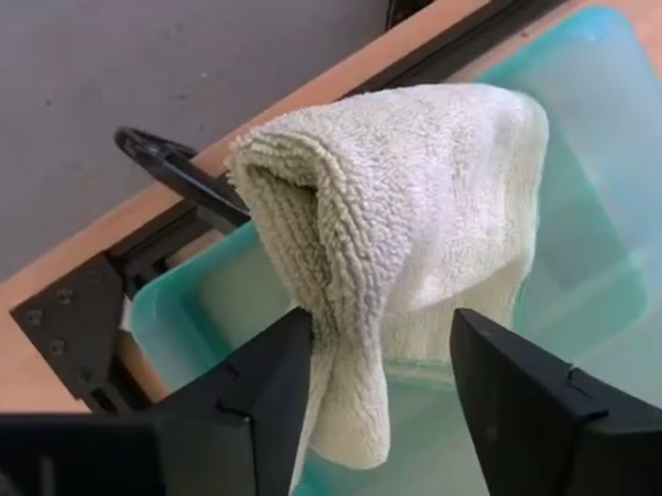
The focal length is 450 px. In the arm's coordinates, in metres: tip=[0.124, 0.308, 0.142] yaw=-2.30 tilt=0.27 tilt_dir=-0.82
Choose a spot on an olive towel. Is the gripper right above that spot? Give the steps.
Olive towel: pixel (411, 234)
Spot straight below the gripper: (387, 330)
Error right in the picture ≈ 0.007 m
Error up in the picture ≈ 0.024 m
Picture right, in the arm's axes = (cos(yaw), sin(yaw)) = (cos(-2.30), sin(-2.30)) = (-0.666, -0.746)
Picture up, in the arm's axes = (-sin(yaw), cos(yaw)) = (0.746, -0.666)
Move = error right * picture right + error up * picture up = 0.007 * (-0.666, -0.746) + 0.024 * (0.746, -0.666) = (0.013, -0.021) m
Target = tip + move = (0.124, 0.308) + (0.013, -0.021) = (0.137, 0.287) m
Distance to move = sqrt(0.013^2 + (-0.021)^2) = 0.025 m
Lined up (within 0.02 m)? 0.025 >= 0.02, so no
